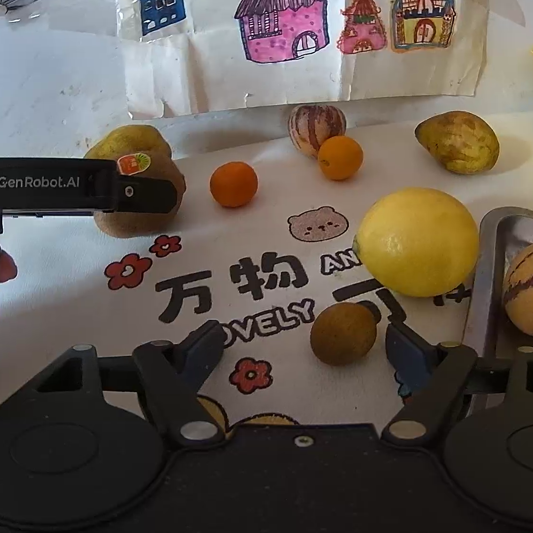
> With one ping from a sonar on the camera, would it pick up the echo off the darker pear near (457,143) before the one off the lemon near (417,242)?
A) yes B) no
B
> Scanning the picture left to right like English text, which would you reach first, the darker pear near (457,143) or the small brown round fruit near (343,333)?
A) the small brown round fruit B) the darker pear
A
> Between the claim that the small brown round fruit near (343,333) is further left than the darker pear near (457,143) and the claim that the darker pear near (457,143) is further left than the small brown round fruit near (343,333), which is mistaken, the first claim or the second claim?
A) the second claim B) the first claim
A
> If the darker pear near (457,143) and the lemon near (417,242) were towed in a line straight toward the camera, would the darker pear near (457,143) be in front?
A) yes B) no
B
